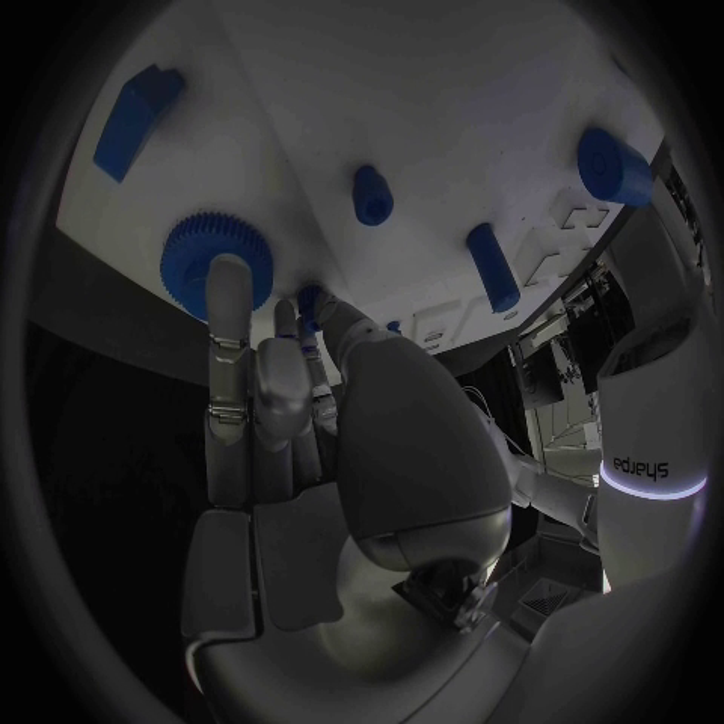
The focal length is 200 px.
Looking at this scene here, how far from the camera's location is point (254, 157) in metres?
0.056

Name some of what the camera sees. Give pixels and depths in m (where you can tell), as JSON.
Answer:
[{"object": "blue gear", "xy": [192, 255], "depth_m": 0.069}, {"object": "blue block", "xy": [136, 119]}, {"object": "peg", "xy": [371, 195], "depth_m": 0.056}]

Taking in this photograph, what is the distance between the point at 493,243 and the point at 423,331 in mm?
135

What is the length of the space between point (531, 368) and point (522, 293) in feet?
4.781

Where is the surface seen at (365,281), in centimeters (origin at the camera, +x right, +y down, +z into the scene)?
(0.5, -3.8, 11.9)

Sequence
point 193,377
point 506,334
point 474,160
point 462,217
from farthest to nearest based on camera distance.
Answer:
point 506,334, point 193,377, point 462,217, point 474,160

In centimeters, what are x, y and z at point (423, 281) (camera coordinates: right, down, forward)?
(4.4, -4.2, 12.7)

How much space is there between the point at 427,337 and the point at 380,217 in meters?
0.190

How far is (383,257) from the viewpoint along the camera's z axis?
103 millimetres

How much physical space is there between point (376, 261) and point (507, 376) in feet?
5.164

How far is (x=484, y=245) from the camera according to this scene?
0.086m

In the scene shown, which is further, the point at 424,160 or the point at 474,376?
the point at 474,376

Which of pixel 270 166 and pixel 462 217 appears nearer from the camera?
pixel 270 166

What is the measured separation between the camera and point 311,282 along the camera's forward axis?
0.424ft

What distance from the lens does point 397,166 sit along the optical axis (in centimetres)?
6.0

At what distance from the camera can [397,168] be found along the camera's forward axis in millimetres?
61

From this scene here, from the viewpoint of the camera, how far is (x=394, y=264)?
0.357ft

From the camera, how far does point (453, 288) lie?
0.544 feet
